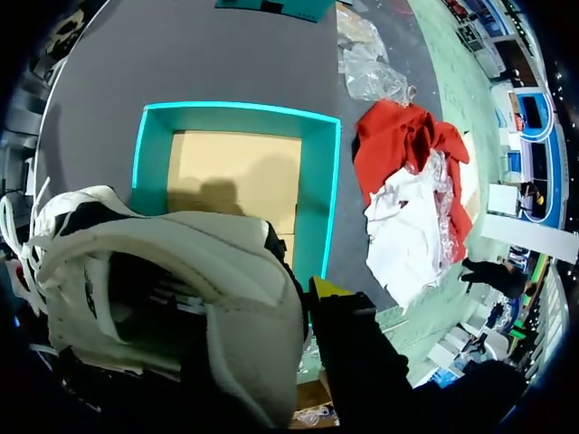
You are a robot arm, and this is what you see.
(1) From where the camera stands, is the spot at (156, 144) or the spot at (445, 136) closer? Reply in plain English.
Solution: The spot at (156, 144) sits closer.
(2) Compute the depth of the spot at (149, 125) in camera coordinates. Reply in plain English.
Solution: Around 0.202m.
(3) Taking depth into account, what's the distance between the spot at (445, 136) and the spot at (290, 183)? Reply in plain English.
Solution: It comes to 1.729m.
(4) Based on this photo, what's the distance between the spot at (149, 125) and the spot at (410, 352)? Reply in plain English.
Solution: Estimated: 4.232m.
